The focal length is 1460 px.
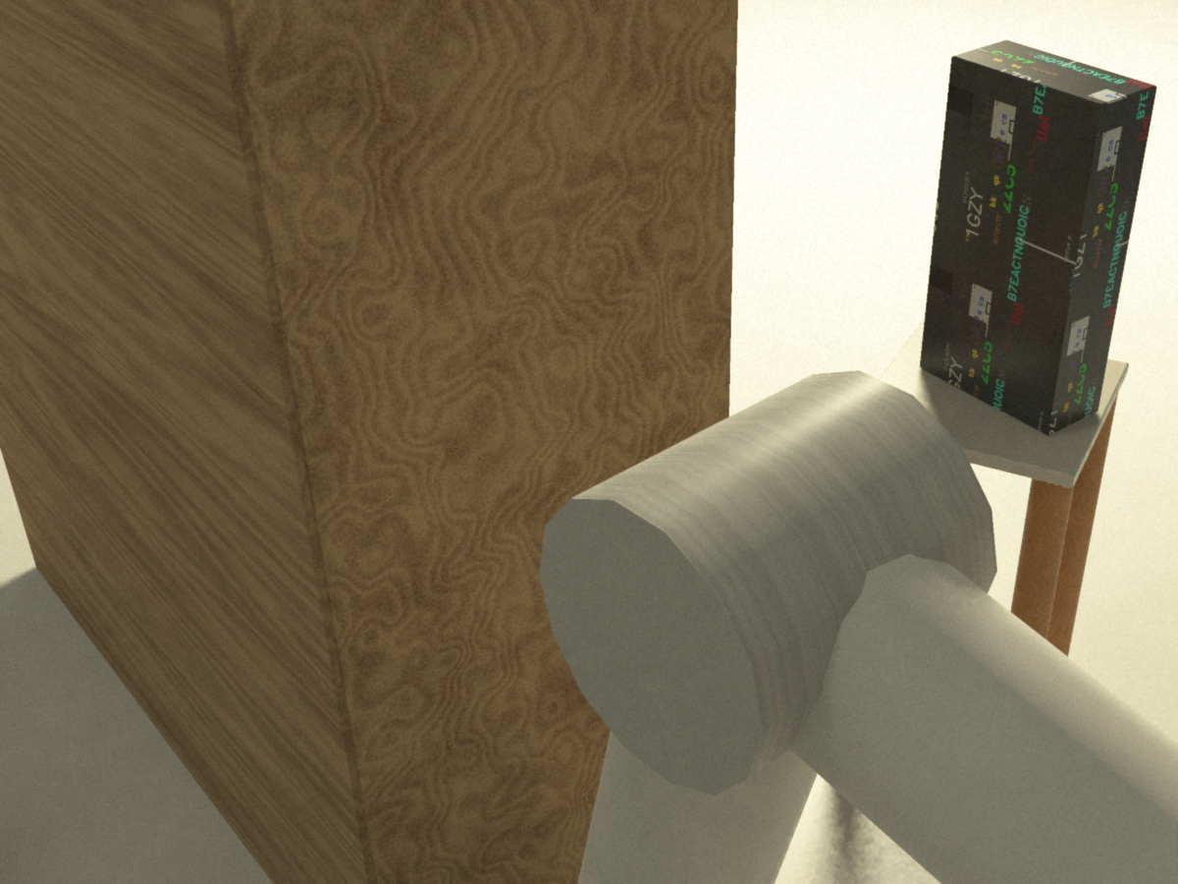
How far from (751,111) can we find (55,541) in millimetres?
1119

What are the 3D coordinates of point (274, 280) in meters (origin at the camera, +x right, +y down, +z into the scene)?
(-0.109, -0.056, 0.506)

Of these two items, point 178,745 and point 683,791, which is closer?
point 683,791

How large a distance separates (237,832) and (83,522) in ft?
0.685

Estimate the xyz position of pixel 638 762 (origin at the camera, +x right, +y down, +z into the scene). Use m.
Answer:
(0.015, 0.097, 0.441)

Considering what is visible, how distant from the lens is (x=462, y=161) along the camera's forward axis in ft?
1.742

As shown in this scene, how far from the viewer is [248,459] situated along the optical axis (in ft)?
1.929

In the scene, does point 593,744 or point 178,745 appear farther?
point 178,745

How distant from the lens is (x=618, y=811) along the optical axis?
18.32 inches

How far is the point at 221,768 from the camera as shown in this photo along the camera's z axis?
829mm

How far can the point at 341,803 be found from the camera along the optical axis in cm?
66.0

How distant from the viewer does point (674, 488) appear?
0.373 m

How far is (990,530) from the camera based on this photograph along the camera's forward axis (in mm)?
402

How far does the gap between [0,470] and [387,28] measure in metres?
0.836

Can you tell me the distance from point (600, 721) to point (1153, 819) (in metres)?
0.406

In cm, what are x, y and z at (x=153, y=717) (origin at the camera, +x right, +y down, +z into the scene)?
(-27.8, 17.6, 93.3)

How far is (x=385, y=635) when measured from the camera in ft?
1.992

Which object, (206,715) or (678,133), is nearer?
(678,133)

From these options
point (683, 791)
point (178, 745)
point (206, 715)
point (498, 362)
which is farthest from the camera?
point (178, 745)

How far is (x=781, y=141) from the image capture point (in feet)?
5.703

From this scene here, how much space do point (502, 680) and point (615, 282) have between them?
0.191 meters

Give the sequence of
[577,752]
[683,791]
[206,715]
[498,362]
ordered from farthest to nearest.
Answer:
[206,715]
[577,752]
[498,362]
[683,791]

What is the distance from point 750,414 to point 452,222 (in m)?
0.175
